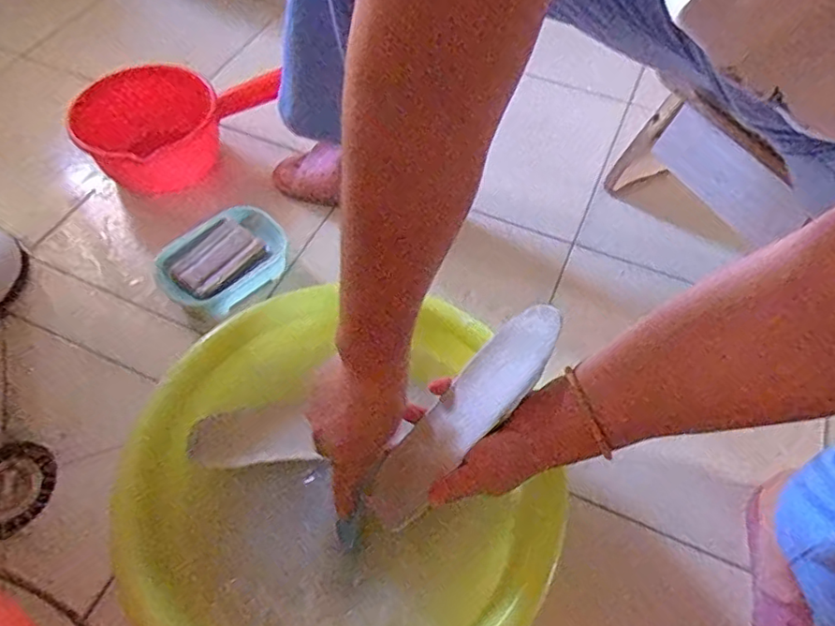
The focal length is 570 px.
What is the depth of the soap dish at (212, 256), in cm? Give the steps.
Opposite edges: (171, 300), (276, 220)
Actual size ≈ 15.0 cm
Apparent size = √((276 − 171)² + (300 − 220)²) = 132 px
Depth = focal length × actual size / apparent size = 570 × 15.0 / 132 = 64.8 cm
